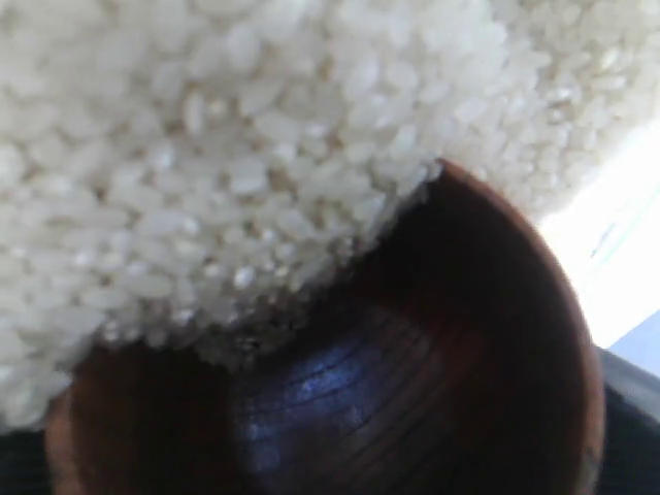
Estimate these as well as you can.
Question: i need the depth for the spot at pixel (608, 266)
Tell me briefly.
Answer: The spot at pixel (608, 266) lies at roughly 8.4in from the camera.

